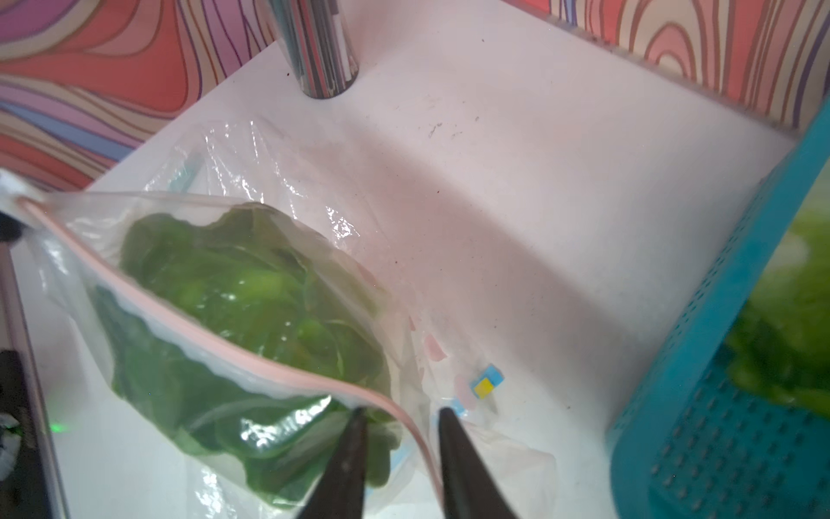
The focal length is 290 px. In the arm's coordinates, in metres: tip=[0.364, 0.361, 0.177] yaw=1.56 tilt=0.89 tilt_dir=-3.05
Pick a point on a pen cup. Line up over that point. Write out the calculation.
Pen cup: pixel (315, 45)
Spot straight below the gripper: (426, 409)
Error right in the picture ~ -0.113 m
Error up in the picture ~ 0.352 m
Picture right, in the arm's axes = (cos(yaw), sin(yaw)) = (cos(1.56), sin(1.56)) = (0.011, 1.000)
Picture up, in the arm's axes = (-sin(yaw), cos(yaw)) = (-1.000, 0.011)
Move = error right * picture right + error up * picture up = -0.113 * (0.011, 1.000) + 0.352 * (-1.000, 0.011) = (-0.353, -0.109) m
Goal = tip + move = (0.364, 0.361) + (-0.353, -0.109) = (0.011, 0.252) m
Distance to move = sqrt((-0.353)**2 + (-0.109)**2) = 0.369 m
Already lined up (within 0.02 m)? 0.369 >= 0.02, so no
